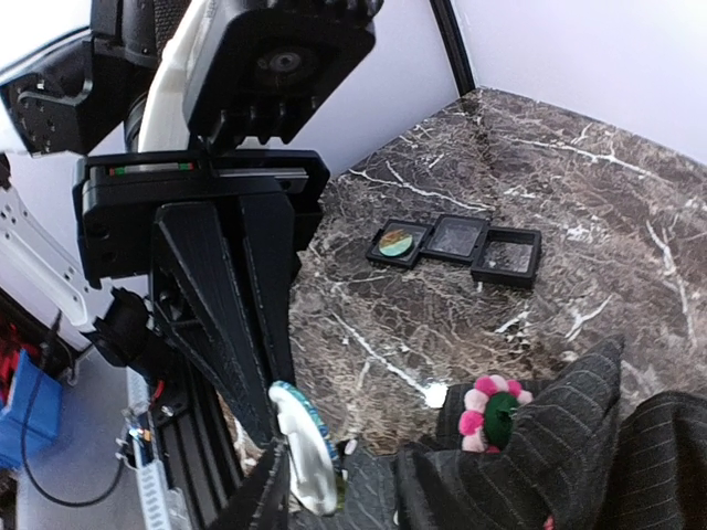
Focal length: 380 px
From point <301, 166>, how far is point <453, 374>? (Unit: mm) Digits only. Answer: 269
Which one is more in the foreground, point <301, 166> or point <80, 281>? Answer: point <301, 166>
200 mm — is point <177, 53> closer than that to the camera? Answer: yes
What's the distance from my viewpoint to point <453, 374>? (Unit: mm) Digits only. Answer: 343
